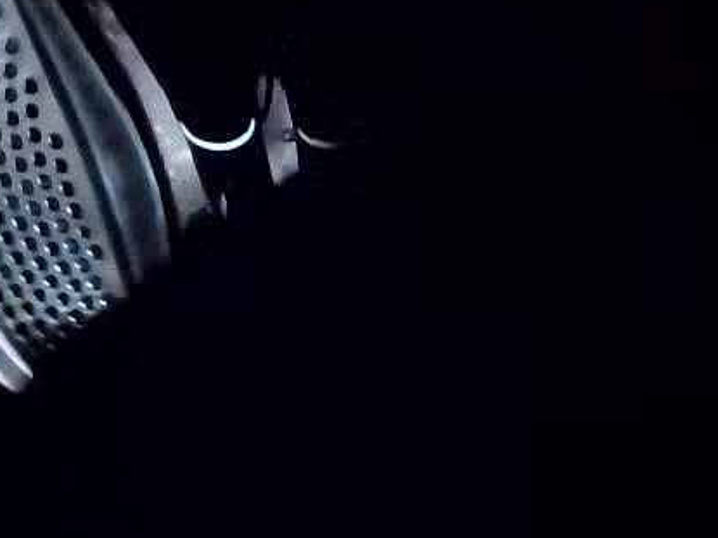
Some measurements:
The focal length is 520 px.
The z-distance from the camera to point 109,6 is 0.094 m.
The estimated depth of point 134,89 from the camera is 0.102 m.
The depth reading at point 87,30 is 0.100 m.
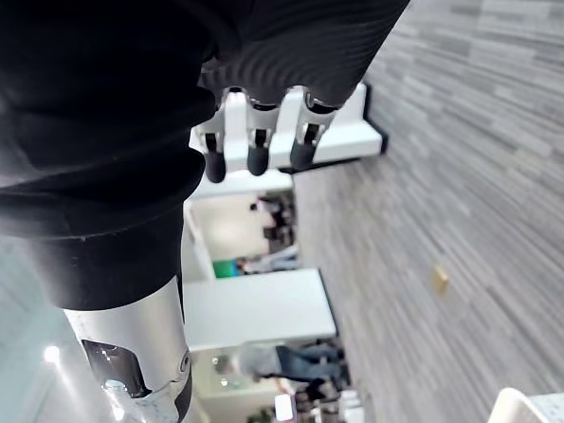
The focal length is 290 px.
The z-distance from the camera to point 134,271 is 0.075 m.
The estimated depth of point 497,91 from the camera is 0.978 m.
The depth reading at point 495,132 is 1.009 m.
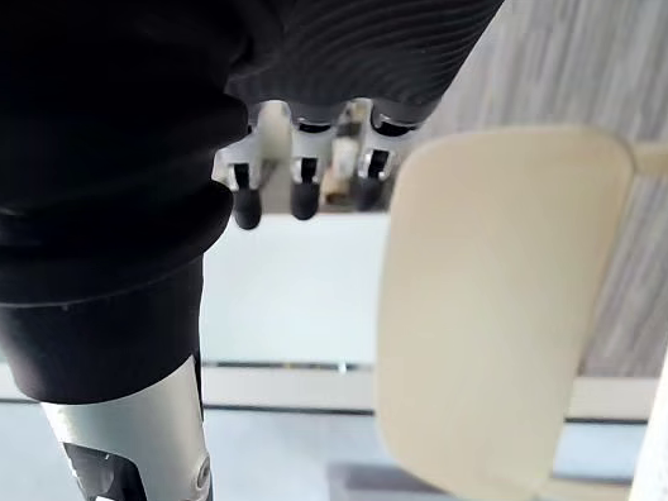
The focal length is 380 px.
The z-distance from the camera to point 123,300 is 0.057 m.
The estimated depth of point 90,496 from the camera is 0.070 m.
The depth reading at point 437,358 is 0.428 m.
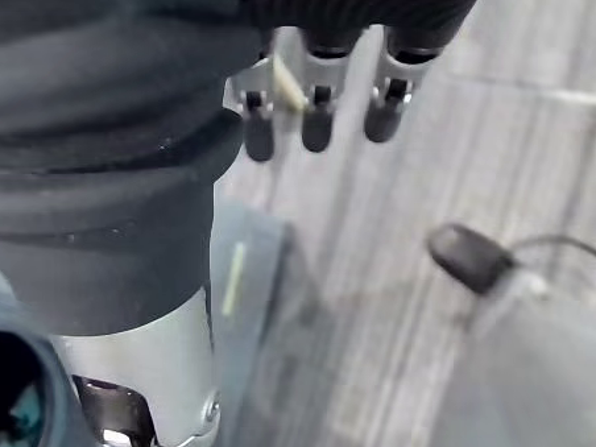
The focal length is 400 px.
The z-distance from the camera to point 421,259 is 0.576 m.
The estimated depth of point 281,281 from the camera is 0.603 m.
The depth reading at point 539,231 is 0.519 m.
